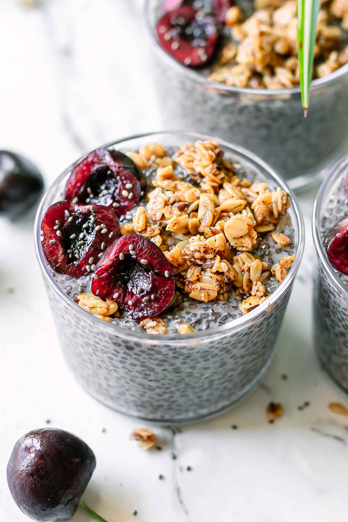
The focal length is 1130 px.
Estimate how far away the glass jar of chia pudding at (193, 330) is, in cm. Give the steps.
Edges: (169, 132), (169, 422)
Real size ≈ 9.0 cm
Size in pixels = 422 - 132 = 290 px
Depth = focal length × real size / size in pixels = 1130 × 9.0 / 290 = 35.1 cm
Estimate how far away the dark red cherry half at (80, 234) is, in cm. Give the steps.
Edges: (41, 236), (118, 236)
Real size ≈ 2.4 cm
Size in pixels = 118 - 41 = 77 px
Depth = focal length × real size / size in pixels = 1130 × 2.4 / 77 = 35.2 cm
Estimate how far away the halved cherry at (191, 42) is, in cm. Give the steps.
Edges: (155, 31), (219, 31)
Real size ≈ 2.4 cm
Size in pixels = 219 - 155 = 64 px
Depth = focal length × real size / size in pixels = 1130 × 2.4 / 64 = 42.4 cm
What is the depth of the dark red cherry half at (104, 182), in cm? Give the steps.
Edges: (71, 172), (141, 194)
Real size ≈ 2.4 cm
Size in pixels = √((141 - 71)² + (194 - 172)²) = 73 px
Depth = focal length × real size / size in pixels = 1130 × 2.4 / 73 = 37.2 cm
